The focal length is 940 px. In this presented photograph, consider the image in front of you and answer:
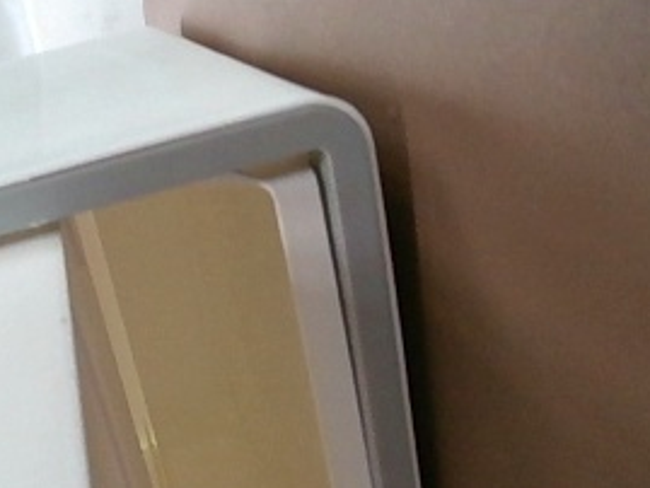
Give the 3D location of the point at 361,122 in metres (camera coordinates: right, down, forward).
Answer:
(0.008, -0.030, 0.237)

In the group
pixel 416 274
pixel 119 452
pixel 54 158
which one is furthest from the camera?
pixel 416 274

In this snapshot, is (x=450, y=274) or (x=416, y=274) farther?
(x=416, y=274)

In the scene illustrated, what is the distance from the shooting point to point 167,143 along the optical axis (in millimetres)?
225

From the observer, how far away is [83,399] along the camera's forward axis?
16.9 cm

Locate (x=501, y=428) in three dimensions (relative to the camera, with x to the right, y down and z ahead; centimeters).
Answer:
(4.0, 4.3, 21.8)

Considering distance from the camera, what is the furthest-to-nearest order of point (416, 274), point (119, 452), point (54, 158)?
point (416, 274), point (54, 158), point (119, 452)

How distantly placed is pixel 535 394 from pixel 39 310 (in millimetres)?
106

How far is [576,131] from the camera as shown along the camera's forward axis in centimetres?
16.1

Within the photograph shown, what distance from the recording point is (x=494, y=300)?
0.206 metres

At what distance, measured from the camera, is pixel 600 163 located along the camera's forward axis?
0.156m

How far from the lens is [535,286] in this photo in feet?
0.614

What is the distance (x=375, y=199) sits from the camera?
244 mm

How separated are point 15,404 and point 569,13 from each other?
11.4cm

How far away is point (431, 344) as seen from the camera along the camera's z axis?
0.252 m

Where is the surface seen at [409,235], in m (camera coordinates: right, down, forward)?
(0.021, -0.002, 0.251)

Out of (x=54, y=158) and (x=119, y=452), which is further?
(x=54, y=158)

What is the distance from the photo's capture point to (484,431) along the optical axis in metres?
0.228

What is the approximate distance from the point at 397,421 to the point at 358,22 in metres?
0.109

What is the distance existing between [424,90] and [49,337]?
0.100 meters

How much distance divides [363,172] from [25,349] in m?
0.099

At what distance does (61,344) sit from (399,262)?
108 millimetres
